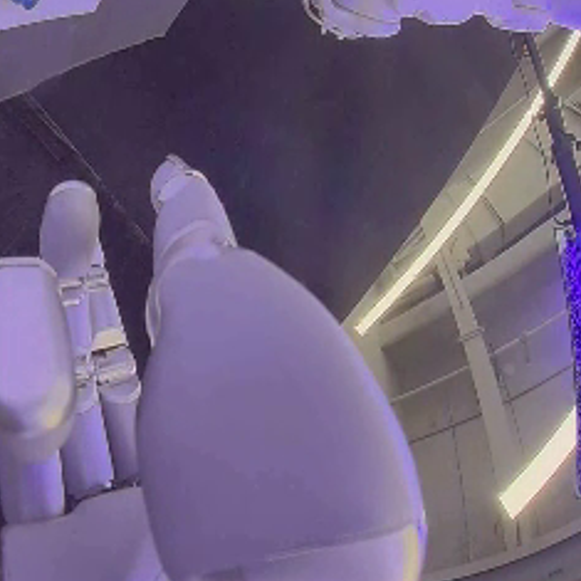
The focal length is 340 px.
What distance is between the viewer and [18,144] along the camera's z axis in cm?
62.7

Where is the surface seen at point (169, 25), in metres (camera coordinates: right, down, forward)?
(-0.245, -0.495, 0.644)

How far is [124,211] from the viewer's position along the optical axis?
873 millimetres

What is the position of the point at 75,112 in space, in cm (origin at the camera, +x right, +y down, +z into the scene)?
(-55.6, -40.0, 72.0)

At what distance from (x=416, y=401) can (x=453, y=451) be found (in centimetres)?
47.9

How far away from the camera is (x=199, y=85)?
0.767 meters

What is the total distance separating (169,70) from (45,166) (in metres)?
0.397

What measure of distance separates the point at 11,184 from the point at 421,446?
281.8 centimetres

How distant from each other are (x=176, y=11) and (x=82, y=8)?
0.405 metres

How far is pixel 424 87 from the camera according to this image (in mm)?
870

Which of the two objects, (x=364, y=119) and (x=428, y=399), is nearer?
(x=364, y=119)

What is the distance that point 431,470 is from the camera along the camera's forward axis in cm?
235.5

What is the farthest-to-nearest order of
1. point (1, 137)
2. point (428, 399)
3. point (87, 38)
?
point (428, 399), point (1, 137), point (87, 38)

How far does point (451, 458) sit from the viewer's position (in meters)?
2.280

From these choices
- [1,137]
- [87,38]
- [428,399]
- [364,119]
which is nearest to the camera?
[87,38]

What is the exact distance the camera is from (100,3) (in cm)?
29.4

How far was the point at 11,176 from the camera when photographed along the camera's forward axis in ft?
1.988

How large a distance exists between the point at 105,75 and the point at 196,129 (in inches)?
10.75

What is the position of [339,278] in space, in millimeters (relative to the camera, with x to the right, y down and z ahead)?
(170, -32, 1167)

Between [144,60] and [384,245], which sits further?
[384,245]

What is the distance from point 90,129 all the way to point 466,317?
2367 millimetres

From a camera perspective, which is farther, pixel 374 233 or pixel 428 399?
pixel 428 399

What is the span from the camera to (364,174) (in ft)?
3.212
